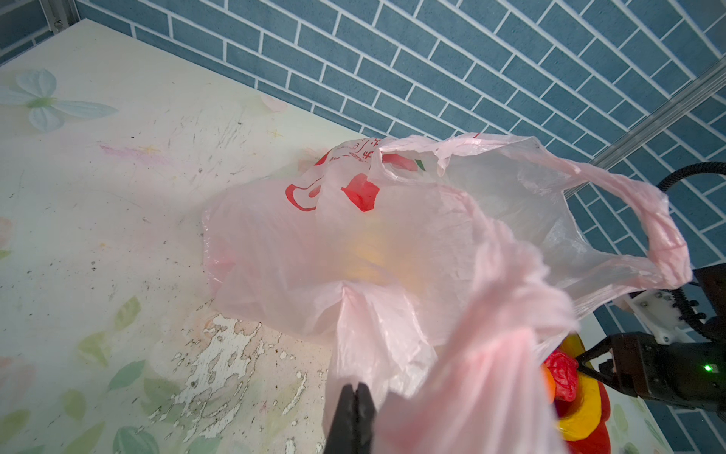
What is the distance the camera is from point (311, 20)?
483mm

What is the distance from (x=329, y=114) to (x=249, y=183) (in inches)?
12.75

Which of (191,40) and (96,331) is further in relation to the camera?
(191,40)

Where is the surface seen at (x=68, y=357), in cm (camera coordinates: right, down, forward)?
(-23.9, 8.8, 21.1)

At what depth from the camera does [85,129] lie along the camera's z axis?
328 millimetres

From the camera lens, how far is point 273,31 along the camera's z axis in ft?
1.618

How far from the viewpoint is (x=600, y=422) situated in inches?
13.71

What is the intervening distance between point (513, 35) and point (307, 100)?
44.4cm

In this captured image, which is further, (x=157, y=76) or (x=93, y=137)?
(x=157, y=76)

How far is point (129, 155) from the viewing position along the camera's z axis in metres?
0.334

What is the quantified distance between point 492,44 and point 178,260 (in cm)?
67.4

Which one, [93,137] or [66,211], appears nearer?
[66,211]

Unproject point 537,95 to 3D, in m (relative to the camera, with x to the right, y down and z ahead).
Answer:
(0.438, -0.330, 0.607)

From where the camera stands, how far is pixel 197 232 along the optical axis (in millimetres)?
313

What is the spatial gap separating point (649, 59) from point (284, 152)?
32.13 inches

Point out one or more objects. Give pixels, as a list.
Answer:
- pale-pink plastic bag [294,255]

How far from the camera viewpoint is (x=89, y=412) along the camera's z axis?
0.200 m

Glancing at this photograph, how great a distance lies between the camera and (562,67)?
56.5cm
